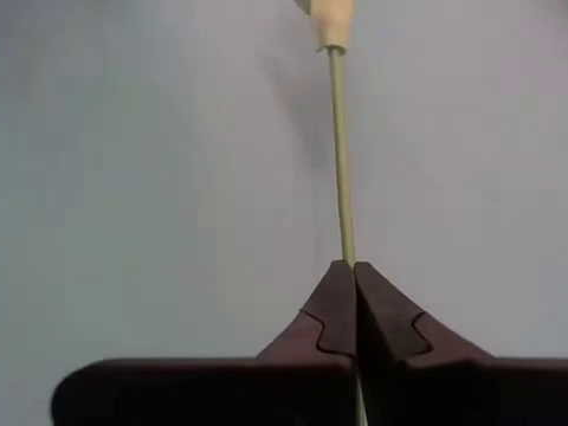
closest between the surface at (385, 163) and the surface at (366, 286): surface at (366, 286)
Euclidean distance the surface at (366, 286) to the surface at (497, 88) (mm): 208
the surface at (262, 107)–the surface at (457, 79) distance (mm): 125
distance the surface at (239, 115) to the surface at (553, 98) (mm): 194
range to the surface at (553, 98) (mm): 222
